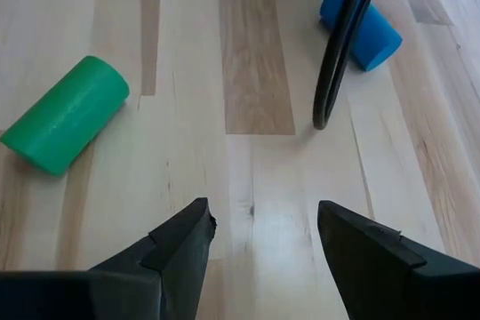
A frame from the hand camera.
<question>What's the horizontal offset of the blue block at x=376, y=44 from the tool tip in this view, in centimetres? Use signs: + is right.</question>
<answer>8.4</answer>
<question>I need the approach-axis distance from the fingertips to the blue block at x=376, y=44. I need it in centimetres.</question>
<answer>11.9</answer>
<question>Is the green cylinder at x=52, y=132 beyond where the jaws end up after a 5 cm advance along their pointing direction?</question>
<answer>No.</answer>
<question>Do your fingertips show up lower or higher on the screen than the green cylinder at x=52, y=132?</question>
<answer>Lower.</answer>
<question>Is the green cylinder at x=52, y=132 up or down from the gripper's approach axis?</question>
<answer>up</answer>
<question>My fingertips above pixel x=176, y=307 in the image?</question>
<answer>Yes.</answer>
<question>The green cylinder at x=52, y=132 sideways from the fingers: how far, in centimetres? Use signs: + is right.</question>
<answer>-9.9</answer>
